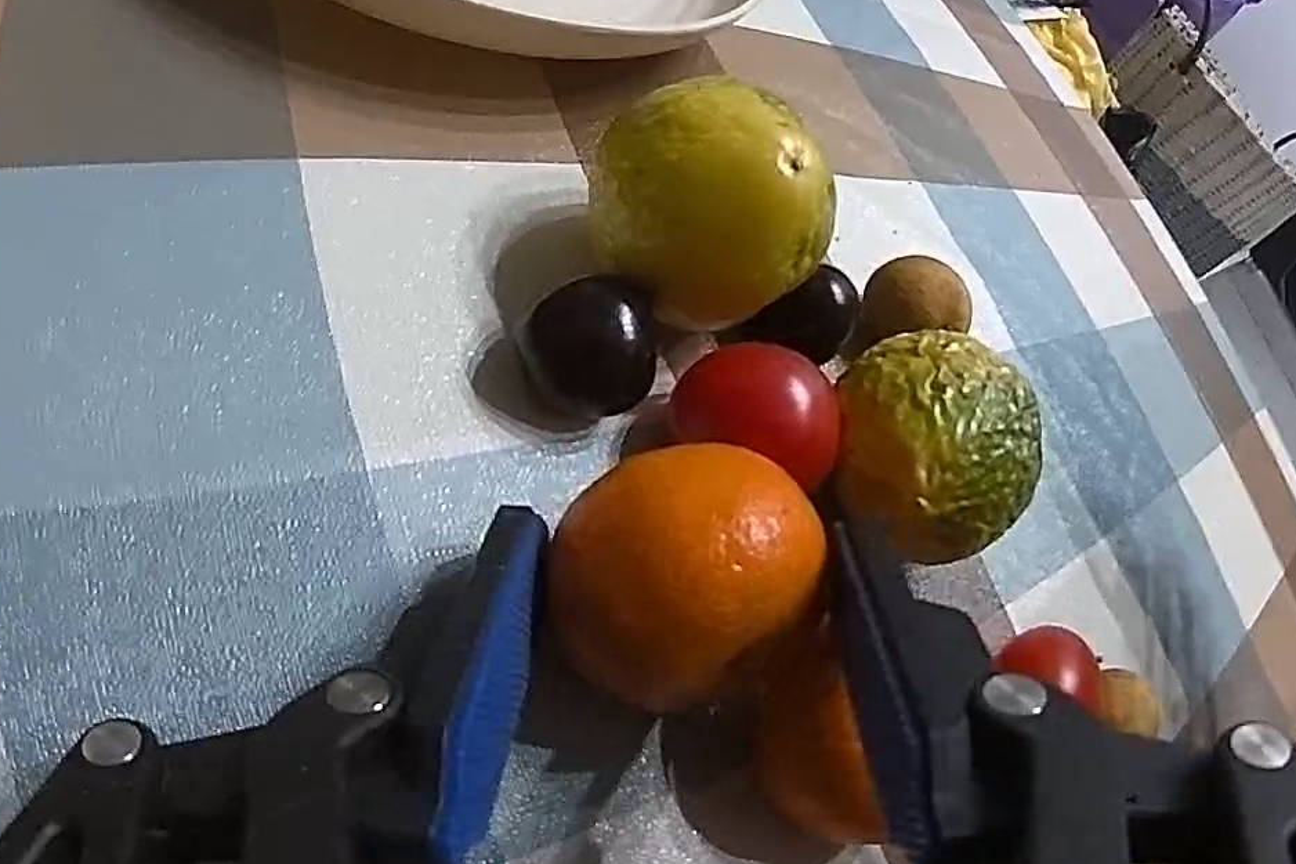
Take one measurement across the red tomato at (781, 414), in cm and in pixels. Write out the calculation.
Actual size ≈ 3.4 cm
Edges: (677, 380), (838, 434)
Apparent size = √((838 − 677)² + (434 − 380)²) = 170 px
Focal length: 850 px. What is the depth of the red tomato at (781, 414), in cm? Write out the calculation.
Depth = focal length × actual size ÷ apparent size = 850 × 3.4 ÷ 170 = 17.0 cm
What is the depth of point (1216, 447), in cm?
34.6
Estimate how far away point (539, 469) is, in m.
0.164
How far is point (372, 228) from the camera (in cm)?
17.3
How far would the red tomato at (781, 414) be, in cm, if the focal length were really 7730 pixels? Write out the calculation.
Depth = focal length × actual size ÷ apparent size = 7730 × 3.4 ÷ 170 = 154.6 cm
